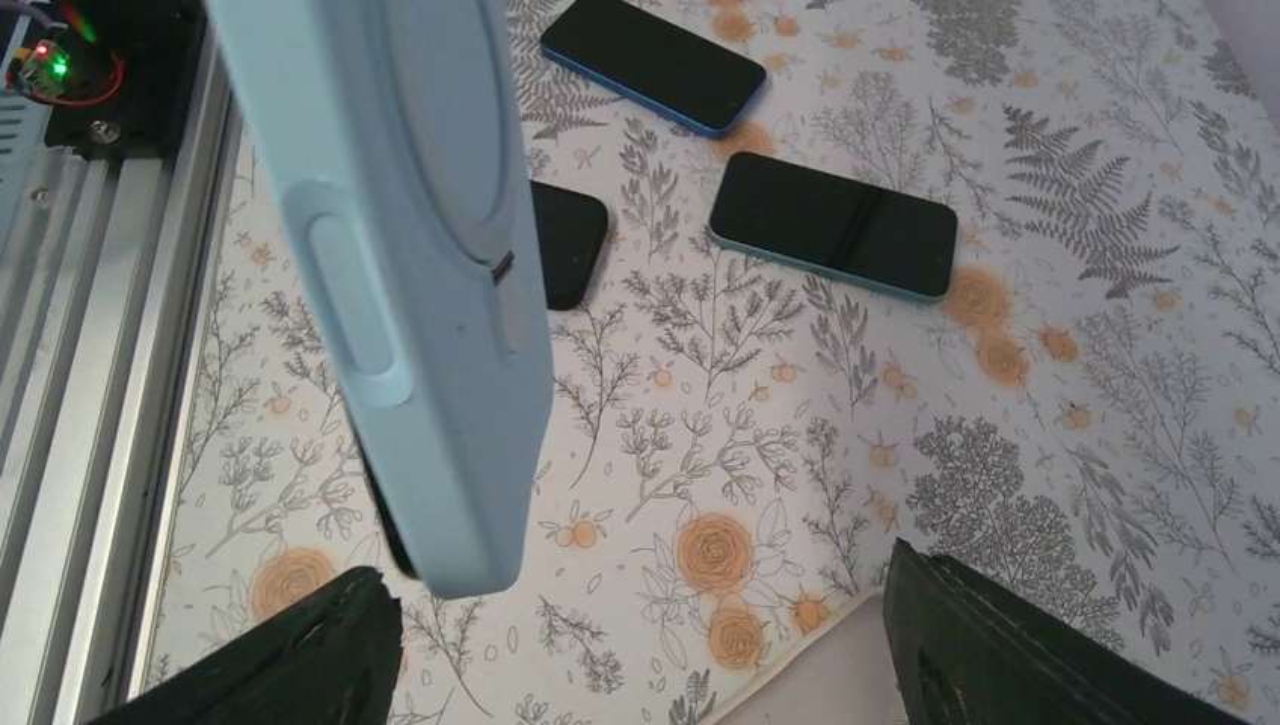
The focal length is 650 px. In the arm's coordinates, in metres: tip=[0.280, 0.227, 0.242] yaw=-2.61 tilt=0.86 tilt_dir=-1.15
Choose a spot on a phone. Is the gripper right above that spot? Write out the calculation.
Phone: pixel (868, 234)
Going straight down, the gripper lands at: (602, 636)
Error right in the picture ≈ 0.153 m
Error up in the picture ≈ 0.223 m
Picture right, in the arm's axes = (cos(yaw), sin(yaw)) = (cos(-2.61), sin(-2.61)) = (-0.862, -0.507)
Picture up, in the arm's axes = (-sin(yaw), cos(yaw)) = (0.507, -0.862)
Move = error right · picture right + error up · picture up = 0.153 · (-0.862, -0.507) + 0.223 · (0.507, -0.862) = (-0.019, -0.270) m
New position = tip + move = (0.280, 0.227) + (-0.019, -0.270) = (0.261, -0.043) m
Length of the move = √((-0.019)² + (-0.270)²) = 0.271 m
Lined up (within 0.02 m)? 0.271 ≥ 0.02, so no
